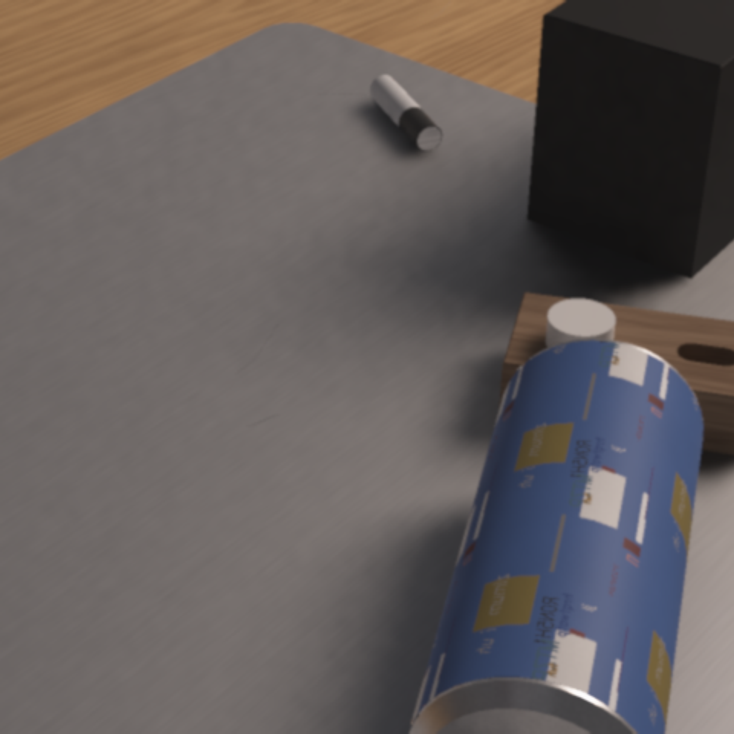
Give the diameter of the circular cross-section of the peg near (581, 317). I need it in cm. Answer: approximately 1.9 cm
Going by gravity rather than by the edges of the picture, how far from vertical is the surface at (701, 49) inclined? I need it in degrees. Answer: approximately 90 deg
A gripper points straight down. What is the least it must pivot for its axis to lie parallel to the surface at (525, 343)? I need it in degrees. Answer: approximately 90 deg
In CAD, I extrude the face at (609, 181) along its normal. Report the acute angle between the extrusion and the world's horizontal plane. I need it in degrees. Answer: approximately 0 deg
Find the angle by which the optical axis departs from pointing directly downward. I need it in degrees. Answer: approximately 55 deg
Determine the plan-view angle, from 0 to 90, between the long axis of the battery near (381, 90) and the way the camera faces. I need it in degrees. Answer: approximately 23 deg
